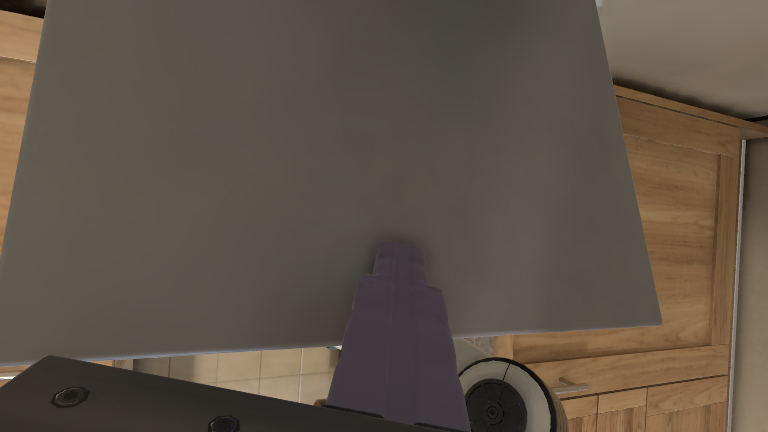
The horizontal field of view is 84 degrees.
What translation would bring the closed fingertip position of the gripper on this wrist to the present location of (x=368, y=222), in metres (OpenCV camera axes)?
(-0.015, -0.021, 0.010)

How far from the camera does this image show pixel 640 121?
2.842 ft

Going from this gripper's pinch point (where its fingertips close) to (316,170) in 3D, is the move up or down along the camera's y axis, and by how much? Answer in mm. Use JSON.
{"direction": "up", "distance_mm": 47}

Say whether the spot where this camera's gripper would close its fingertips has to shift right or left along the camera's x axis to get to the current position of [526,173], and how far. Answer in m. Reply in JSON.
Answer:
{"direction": "right", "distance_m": 0.084}

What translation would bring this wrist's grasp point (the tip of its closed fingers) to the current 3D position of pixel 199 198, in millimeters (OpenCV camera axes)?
(-87, -32, -20)

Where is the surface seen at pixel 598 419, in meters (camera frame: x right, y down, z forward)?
(0.414, 0.393, 0.828)

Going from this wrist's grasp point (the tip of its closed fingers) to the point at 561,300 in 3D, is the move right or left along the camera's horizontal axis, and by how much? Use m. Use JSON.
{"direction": "right", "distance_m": 0.100}

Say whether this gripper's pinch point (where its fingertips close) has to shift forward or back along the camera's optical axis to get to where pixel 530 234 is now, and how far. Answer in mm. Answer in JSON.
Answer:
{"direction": "forward", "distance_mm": 53}

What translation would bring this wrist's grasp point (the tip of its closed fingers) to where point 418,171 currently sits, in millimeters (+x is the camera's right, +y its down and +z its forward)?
(12, -49, 31)

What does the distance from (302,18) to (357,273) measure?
0.140 m

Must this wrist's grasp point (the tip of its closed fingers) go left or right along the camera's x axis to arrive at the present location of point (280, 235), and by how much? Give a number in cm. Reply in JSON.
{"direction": "left", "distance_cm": 5.4}

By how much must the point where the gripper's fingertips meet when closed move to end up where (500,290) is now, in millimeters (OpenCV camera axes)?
(59, 18, 33)

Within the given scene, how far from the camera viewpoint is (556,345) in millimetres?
792

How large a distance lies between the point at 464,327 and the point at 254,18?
0.633 ft

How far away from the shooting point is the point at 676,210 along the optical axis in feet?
3.049

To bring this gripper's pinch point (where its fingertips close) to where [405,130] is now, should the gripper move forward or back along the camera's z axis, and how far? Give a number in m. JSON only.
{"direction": "forward", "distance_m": 0.035}

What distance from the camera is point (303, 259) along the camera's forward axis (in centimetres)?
19.8

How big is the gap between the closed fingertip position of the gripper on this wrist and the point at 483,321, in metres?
0.062

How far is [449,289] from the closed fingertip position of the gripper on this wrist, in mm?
37

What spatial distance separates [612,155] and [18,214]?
34.1cm
